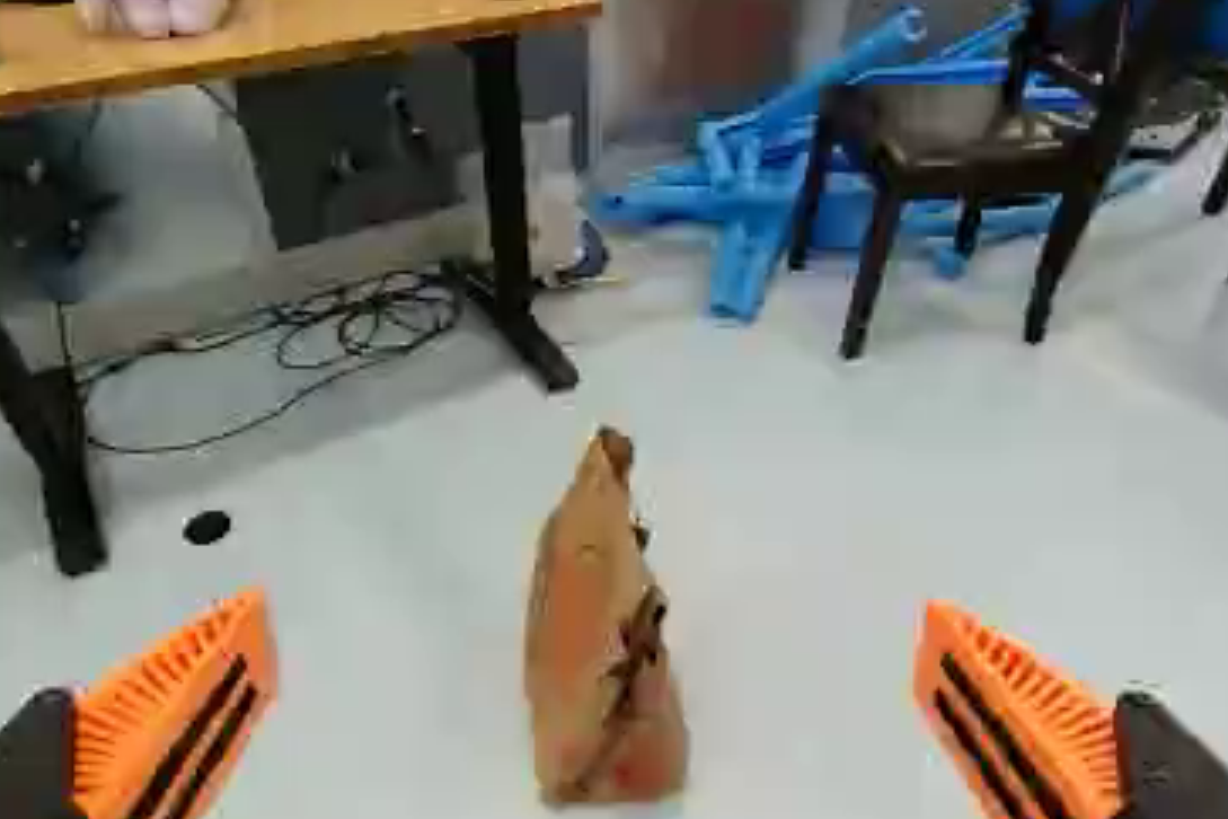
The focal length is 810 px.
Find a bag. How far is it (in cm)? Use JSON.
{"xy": [603, 668], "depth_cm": 88.1}
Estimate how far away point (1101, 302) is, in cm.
191.4
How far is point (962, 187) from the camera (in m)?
1.505
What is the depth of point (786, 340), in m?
1.780
